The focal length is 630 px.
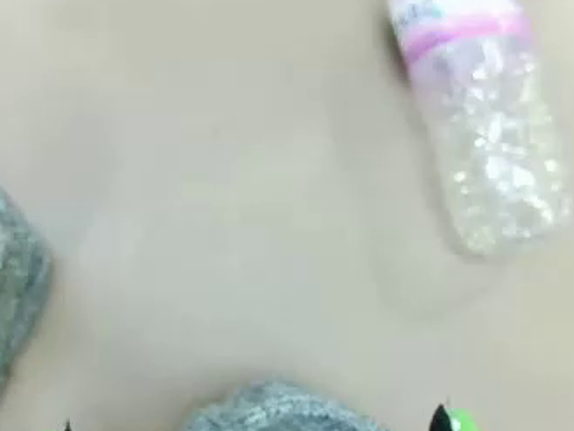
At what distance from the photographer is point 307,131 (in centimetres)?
27.3

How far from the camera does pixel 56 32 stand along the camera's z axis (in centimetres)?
25.9

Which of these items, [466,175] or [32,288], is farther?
[466,175]

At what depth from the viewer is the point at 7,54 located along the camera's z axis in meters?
0.25

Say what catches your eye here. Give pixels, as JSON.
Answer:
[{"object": "clear bottle", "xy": [473, 98]}]

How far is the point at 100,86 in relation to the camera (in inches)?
10.17

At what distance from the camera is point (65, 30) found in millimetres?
260

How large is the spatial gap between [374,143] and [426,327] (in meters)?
0.08

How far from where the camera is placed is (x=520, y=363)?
0.27 m

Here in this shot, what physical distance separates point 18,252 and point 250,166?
10.0 centimetres

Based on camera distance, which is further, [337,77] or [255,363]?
[337,77]

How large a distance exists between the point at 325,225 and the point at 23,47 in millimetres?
150

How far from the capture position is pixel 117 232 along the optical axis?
0.25m

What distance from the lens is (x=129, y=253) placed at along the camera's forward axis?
247mm

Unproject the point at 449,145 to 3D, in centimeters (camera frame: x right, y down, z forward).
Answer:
(6.9, -3.0, 26.7)

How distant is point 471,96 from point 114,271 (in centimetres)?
15.9

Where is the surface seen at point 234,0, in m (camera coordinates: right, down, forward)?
(-0.022, -0.097, 0.280)

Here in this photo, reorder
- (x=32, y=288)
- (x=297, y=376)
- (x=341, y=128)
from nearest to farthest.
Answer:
(x=32, y=288), (x=297, y=376), (x=341, y=128)
